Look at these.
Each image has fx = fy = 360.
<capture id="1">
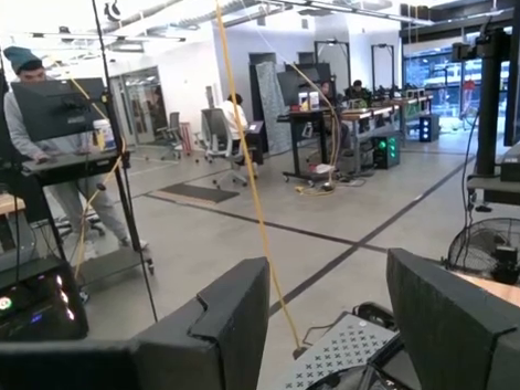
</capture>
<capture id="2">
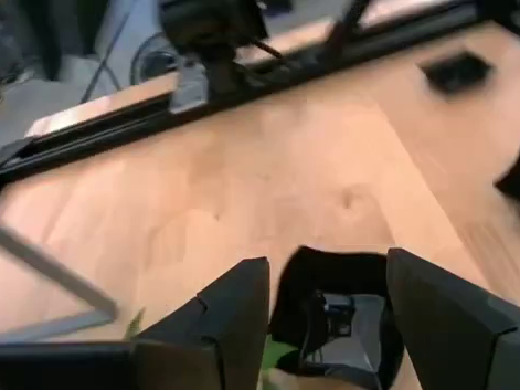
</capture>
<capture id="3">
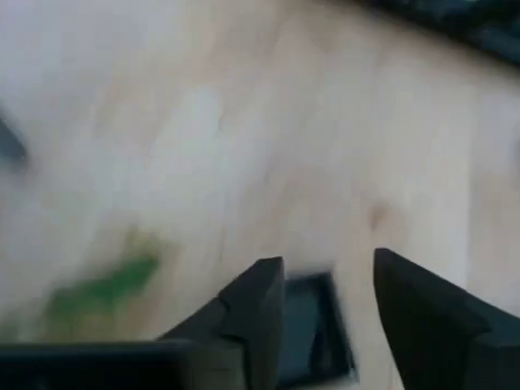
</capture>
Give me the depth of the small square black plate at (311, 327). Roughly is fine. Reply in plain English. Close to 0.2 meters.
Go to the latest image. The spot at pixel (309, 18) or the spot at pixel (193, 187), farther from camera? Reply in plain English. The farther one is the spot at pixel (309, 18).
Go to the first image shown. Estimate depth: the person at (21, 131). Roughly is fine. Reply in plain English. Close to 2.4 meters.
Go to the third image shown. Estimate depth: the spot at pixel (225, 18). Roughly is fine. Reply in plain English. It's about 0.3 meters away.
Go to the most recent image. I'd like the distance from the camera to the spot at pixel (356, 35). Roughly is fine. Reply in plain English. Roughly 0.3 meters.
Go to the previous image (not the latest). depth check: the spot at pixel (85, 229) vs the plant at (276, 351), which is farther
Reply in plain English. The spot at pixel (85, 229) lies farther out.
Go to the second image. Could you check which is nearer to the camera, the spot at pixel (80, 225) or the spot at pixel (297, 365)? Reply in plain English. It looks like the spot at pixel (297, 365) is nearer.
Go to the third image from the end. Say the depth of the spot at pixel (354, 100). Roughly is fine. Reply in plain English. It's roughly 4.9 meters from the lens.
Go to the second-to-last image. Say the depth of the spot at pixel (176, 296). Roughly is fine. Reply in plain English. Somewhere near 0.3 meters.
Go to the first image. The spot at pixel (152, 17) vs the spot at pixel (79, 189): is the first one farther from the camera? Yes
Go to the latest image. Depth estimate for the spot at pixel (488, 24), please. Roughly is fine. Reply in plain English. The spot at pixel (488, 24) sits about 0.3 meters away.
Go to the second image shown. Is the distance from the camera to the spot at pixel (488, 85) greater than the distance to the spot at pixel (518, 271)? Yes
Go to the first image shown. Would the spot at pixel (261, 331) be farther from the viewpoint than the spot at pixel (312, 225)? No
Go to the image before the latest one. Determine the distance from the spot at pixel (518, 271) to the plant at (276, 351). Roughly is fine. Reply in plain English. Somewhere around 0.2 meters.
